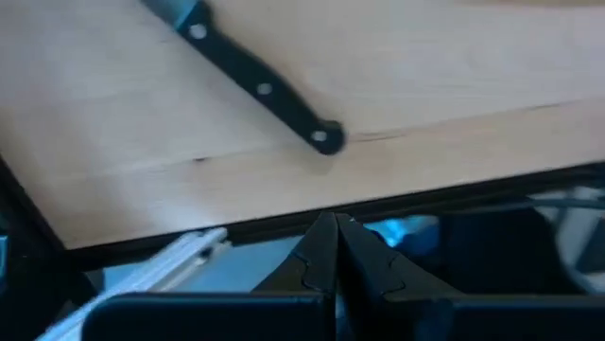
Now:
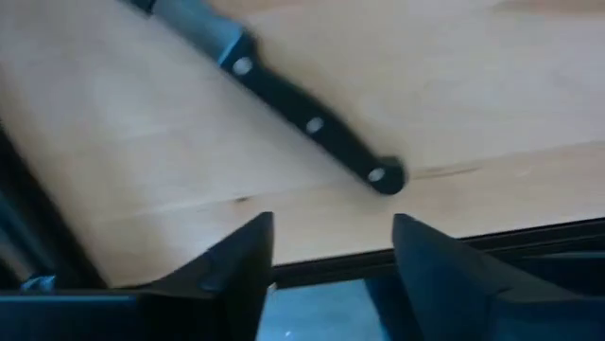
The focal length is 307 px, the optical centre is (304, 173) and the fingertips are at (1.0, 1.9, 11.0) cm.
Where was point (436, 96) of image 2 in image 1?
[369, 70]
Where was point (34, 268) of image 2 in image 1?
out of view
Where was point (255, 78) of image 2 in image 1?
[209, 42]
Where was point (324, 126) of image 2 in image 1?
[273, 91]
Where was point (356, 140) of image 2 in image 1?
[301, 105]
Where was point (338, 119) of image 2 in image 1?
[287, 86]
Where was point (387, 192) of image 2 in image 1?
[327, 153]
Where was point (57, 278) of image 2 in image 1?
[9, 240]
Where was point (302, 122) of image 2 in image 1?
[252, 87]
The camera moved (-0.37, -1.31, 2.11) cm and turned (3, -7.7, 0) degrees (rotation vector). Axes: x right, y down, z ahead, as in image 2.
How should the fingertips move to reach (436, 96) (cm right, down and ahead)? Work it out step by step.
In image 1: (369, 70)
Lens distortion: small
With the camera's turn undone = (369, 70) rotated by (-3, 7.7, 0) degrees = (412, 84)
Disparity in x = 412 - 436 = -24 px
Pixels from centre = 412 - 304 = 108 px
Depth = (focal length × move right - pixels from centre × move ahead) / disparity = (307 × (-0.37) - 108 × 2.11) / (-24) = (-113.59 - 227.88) / (-24) = -341.47 / (-24) = 14.2 cm
Right of the camera = (x - centre x) × depth / focal length = (436 - 304) × 14.2 / 307 = 6.1 cm
Down from the camera = (y - centre y) × depth / focal length = (96 - 173) × 14.2 / 307 = -3.6 cm
Offset = (right, down, depth) - fingertips = (6.1, -3.6, 14.2) - (1.0, 1.9, 11.0) = (5.1, -5.5, 3.2) cm
Is that point where the fingertips would close? no
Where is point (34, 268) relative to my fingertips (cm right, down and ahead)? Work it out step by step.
In image 1: out of view, so can't triangulate
Estimated depth ≈ 17.8 cm
Right of the camera ≈ -15.9 cm
Down from the camera ≈ 5.6 cm
Offset = (right, down, depth) - fingertips = (-15.9, 5.6, 17.8) - (1.0, 1.9, 11.0) = (-16.9, 3.7, 6.8) cm
Is that point where the fingertips would close? no
